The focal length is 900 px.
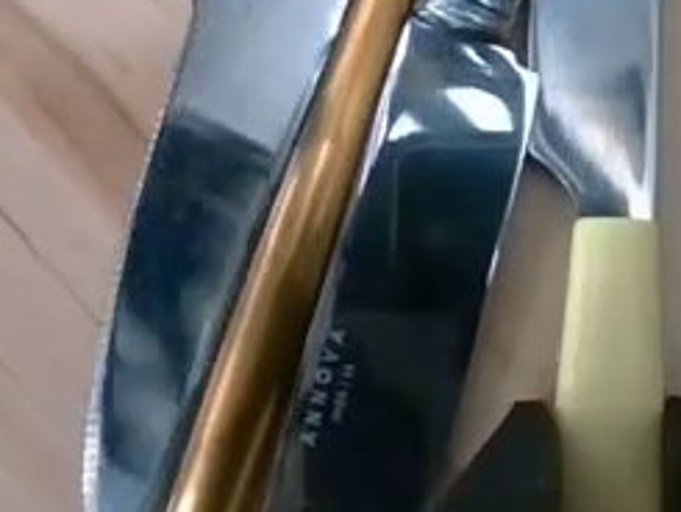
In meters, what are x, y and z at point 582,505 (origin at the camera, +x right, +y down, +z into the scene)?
(0.025, 0.026, 0.091)

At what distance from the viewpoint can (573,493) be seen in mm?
92

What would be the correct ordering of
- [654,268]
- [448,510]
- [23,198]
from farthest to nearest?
[23,198]
[654,268]
[448,510]

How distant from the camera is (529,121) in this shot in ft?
0.325

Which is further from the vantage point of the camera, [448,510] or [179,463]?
[179,463]

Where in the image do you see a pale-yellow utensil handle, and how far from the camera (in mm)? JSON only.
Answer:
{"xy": [610, 385], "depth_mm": 93}

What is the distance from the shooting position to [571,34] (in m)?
0.099

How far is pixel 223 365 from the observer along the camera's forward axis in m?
0.105

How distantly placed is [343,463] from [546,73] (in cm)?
4.9

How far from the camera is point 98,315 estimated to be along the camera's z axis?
11.5 cm

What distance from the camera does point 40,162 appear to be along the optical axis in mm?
116

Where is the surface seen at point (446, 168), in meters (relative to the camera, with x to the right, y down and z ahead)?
(0.012, -0.010, 0.100)

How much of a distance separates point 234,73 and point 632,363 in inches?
2.15

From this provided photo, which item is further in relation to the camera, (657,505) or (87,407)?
(87,407)

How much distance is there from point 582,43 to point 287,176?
0.036 m

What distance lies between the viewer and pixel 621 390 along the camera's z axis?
93 millimetres

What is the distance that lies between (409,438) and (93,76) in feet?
0.187

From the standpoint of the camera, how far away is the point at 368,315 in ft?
0.335
